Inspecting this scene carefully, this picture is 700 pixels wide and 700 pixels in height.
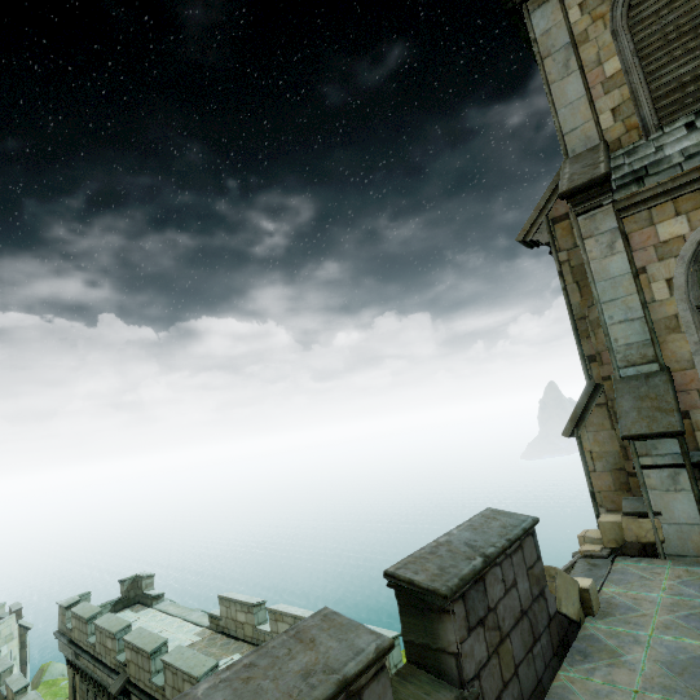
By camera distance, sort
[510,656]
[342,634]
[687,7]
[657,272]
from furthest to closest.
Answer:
[687,7] > [657,272] > [510,656] > [342,634]

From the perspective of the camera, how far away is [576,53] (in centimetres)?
964

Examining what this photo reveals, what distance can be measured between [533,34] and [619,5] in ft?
5.86

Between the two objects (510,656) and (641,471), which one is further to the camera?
(641,471)

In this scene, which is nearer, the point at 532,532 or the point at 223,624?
the point at 532,532

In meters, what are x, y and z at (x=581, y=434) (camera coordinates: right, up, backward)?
(5.21, -1.91, -9.31)

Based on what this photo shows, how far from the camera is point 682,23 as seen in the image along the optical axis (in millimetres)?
8451

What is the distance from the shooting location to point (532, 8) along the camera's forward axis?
408 inches

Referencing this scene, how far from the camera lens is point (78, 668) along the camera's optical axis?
1755 centimetres

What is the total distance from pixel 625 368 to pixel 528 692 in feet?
20.2

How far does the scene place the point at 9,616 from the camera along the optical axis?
3172 centimetres

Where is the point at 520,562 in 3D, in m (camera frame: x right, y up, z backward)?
(1.94, -2.42, -4.67)

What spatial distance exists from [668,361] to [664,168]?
358cm

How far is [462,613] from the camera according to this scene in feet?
11.8

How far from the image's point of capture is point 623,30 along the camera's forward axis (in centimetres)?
904

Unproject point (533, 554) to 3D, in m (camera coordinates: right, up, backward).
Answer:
(2.22, -2.48, -4.97)

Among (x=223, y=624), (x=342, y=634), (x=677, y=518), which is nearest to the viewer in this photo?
(x=342, y=634)

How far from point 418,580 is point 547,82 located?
11.3 metres

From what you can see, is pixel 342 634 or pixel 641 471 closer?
pixel 342 634

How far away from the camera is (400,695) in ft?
11.1

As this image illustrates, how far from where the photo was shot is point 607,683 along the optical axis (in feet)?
14.4

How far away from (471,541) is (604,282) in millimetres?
6415

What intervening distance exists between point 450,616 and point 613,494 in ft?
23.7
